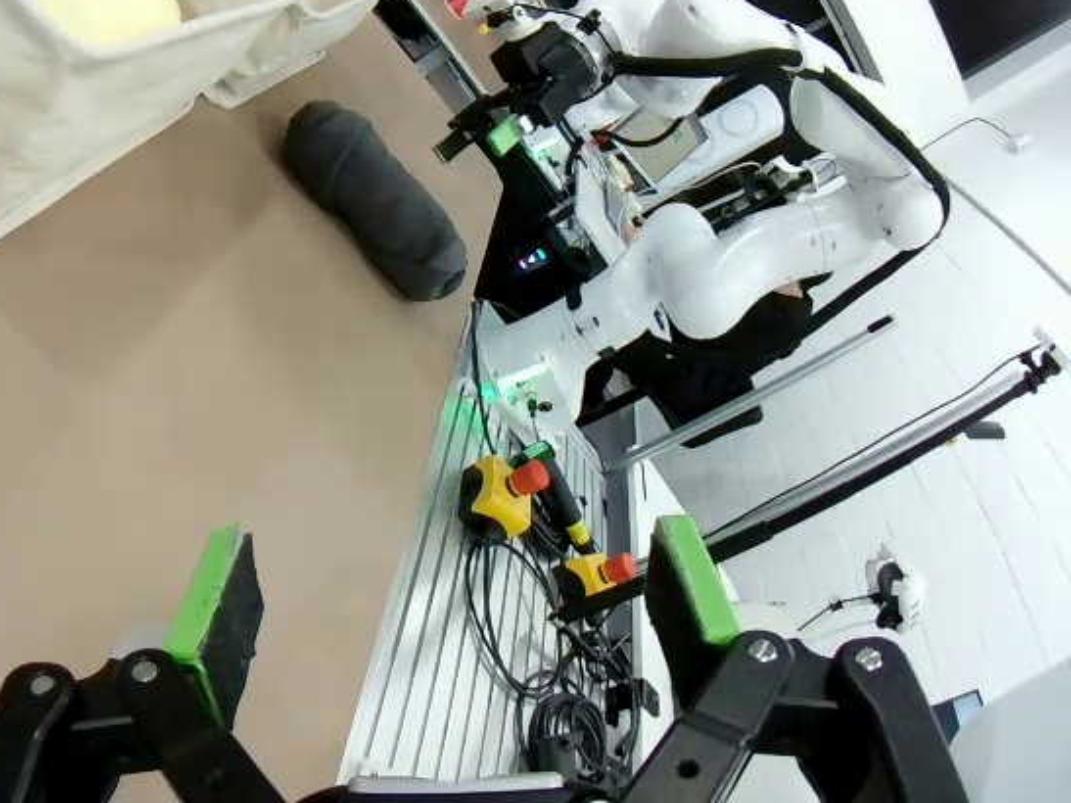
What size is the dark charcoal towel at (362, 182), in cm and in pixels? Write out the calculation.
Physical size ≈ 21.3 cm
Edge pixels: (297, 112), (457, 285)
Size in pixels = √((457 - 297)² + (285 - 112)²) = 236 px
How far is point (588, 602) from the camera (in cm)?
80.4
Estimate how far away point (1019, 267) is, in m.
2.30
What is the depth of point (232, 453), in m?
0.40
